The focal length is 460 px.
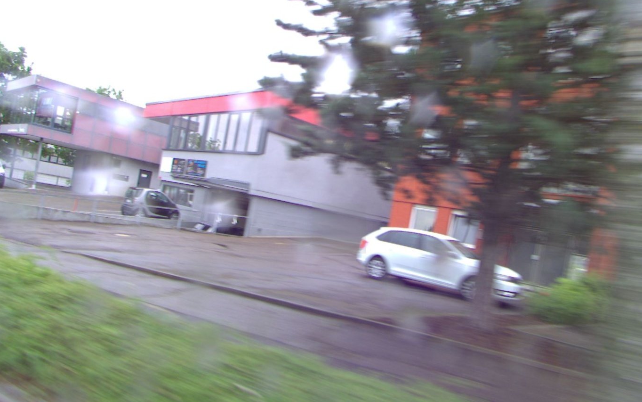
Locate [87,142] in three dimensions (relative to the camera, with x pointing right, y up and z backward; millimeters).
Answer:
(-15979, 3805, -32054)

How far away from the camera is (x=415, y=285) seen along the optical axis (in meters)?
12.3

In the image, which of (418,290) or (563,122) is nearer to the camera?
(563,122)

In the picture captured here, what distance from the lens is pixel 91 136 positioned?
32.3 meters

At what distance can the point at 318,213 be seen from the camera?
23154 mm

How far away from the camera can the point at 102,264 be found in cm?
880

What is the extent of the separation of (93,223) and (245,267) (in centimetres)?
820

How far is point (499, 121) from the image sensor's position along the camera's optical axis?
5560mm

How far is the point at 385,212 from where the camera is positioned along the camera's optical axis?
86.6ft

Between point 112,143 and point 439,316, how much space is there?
102 ft

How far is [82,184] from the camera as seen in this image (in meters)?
36.0

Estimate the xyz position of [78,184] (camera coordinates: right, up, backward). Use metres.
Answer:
(-18.92, 1.23, -36.51)

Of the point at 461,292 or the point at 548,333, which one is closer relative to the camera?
the point at 548,333

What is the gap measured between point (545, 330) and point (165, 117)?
25.1 metres

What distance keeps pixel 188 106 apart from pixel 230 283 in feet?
64.7

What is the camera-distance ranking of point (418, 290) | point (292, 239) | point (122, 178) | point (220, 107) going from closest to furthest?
point (418, 290), point (292, 239), point (220, 107), point (122, 178)

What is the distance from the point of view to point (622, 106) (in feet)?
8.01

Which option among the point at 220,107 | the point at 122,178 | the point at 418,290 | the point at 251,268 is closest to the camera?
the point at 251,268

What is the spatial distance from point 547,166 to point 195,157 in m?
21.8

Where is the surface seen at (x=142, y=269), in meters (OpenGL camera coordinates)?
(-3.25, -1.20, -8.43)

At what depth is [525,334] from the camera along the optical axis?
695 centimetres

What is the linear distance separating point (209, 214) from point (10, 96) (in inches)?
1076

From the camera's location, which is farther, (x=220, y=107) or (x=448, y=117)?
(x=220, y=107)
